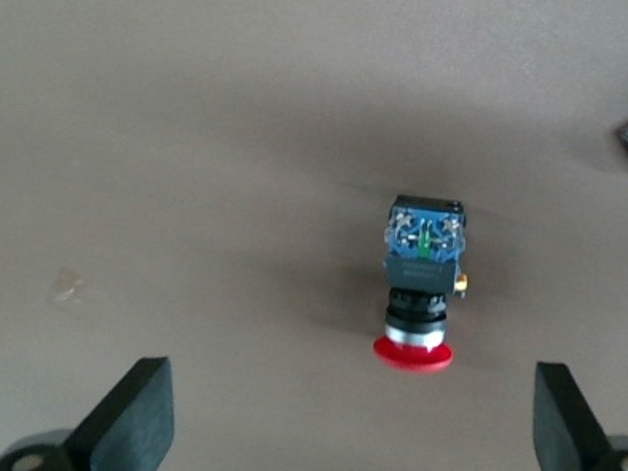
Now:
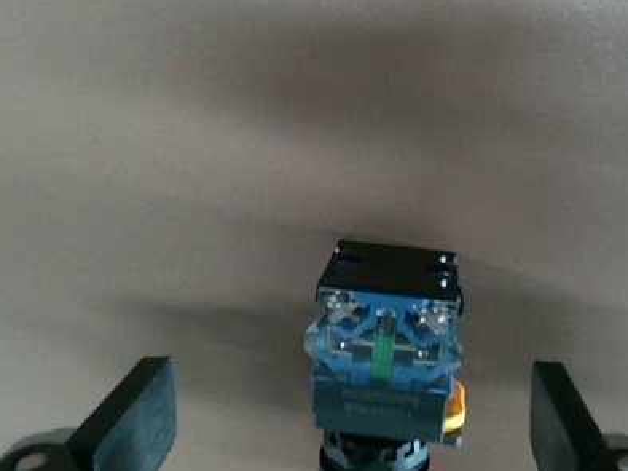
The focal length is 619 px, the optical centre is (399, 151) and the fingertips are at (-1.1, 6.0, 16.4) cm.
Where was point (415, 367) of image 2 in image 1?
[441, 251]
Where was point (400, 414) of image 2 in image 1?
[433, 276]
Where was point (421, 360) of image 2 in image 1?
[444, 247]
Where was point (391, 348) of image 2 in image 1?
[428, 240]
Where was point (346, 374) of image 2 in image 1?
[405, 254]
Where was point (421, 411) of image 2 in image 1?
[443, 274]
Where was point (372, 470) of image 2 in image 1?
[417, 308]
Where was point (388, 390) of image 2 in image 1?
[426, 263]
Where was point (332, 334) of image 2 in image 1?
[398, 233]
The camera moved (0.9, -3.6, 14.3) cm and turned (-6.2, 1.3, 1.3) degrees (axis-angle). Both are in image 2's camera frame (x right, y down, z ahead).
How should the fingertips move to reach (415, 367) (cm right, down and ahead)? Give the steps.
Match in image 1: (441, 251)
Lens distortion: small
Without the rotation = (441, 251) rotated by (6.2, -1.3, -1.3) degrees = (428, 182)
Shift in y = 182 - 367 = -185 px
Pixels from centre = 182 - 151 = 31 px
Depth = (focal length * move down - pixels from centre * move ahead) / shift = (619 * (-3.6) - 31 * 14.3) / (-185) = (-2228.4 - 443.3) / (-185) = -2671.7 / (-185) = 14.4 cm
Right of the camera = (x - centre x) * depth / focal length = (415 - 399) * 14.4 / 619 = 0.4 cm
Down from the camera = (y - centre y) * depth / focal length = (367 - 151) * 14.4 / 619 = 5.0 cm
From the fingertips = (right, down, depth) - fingertips = (0.4, 5.0, 14.4) - (-1.1, 6.0, 16.4) = (1.5, -1.0, -2.0) cm
Is that point where the fingertips would close? maybe
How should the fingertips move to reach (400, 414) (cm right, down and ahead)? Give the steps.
Match in image 1: (433, 276)
Lens distortion: small
Without the rotation = (433, 276) rotated by (6.2, -1.3, -1.3) degrees = (421, 207)
Shift in y = 207 - 414 = -207 px
Pixels from centre = 207 - 151 = 56 px
Depth = (focal length * move down - pixels from centre * move ahead) / shift = (619 * (-3.6) - 56 * 14.3) / (-207) = (-2228.4 - 800.8) / (-207) = -3029.2 / (-207) = 14.6 cm
Right of the camera = (x - centre x) * depth / focal length = (400 - 399) * 14.6 / 619 = 0.0 cm
Down from the camera = (y - centre y) * depth / focal length = (414 - 151) * 14.6 / 619 = 6.2 cm
From the fingertips = (right, down, depth) - fingertips = (0.0, 6.2, 14.6) - (-1.1, 6.0, 16.4) = (1.1, 0.2, -1.8) cm
Is that point where the fingertips would close? yes
